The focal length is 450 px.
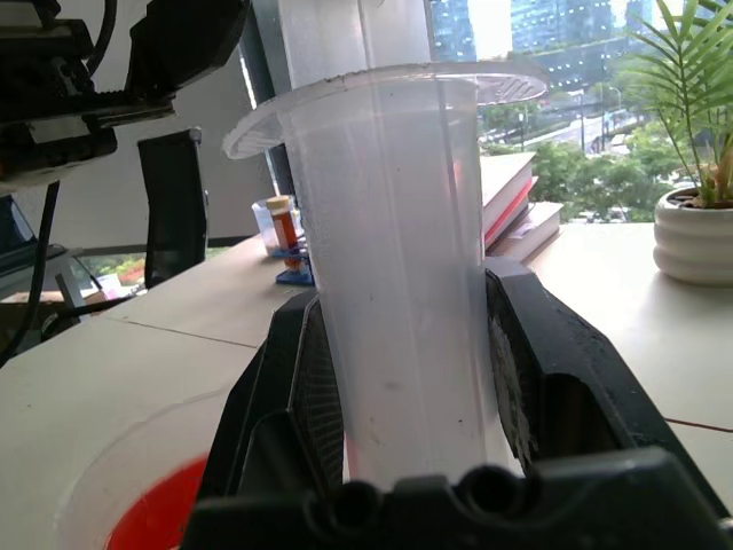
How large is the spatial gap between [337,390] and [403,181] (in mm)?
44

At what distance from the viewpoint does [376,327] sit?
85 mm

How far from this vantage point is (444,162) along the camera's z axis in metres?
0.078

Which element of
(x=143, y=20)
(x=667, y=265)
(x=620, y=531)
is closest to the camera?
(x=620, y=531)

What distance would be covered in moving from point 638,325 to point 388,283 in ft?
1.159

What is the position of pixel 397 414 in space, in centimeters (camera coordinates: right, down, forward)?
(0.7, 2.8, 8.9)

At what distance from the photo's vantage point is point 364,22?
0.253 feet

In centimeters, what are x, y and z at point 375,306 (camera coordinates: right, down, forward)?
(0.3, 0.6, 8.3)

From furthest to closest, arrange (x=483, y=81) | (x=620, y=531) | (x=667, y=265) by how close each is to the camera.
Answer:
1. (x=667, y=265)
2. (x=483, y=81)
3. (x=620, y=531)

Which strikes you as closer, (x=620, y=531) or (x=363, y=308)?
(x=620, y=531)

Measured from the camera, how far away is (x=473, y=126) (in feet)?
0.261

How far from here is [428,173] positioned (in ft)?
0.256

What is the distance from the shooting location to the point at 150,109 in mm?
178

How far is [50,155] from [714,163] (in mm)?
475

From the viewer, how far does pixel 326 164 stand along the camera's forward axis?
0.261 feet

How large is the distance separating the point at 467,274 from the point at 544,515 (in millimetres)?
42

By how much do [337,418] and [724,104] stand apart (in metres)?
0.412

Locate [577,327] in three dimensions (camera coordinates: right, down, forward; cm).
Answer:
(3.4, 0.8, 7.0)

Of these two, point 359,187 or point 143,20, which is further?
point 143,20

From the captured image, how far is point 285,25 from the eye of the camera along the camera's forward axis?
85mm

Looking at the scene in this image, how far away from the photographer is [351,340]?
0.088 metres

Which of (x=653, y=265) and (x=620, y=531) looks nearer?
(x=620, y=531)
